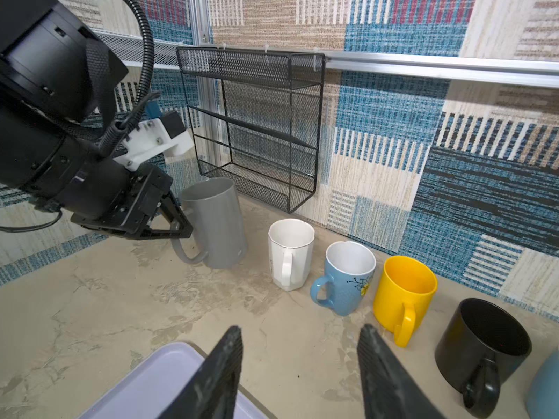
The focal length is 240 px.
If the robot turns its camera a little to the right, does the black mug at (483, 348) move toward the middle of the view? yes
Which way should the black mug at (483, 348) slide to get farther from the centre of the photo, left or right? right
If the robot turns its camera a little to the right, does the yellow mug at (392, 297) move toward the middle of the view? yes
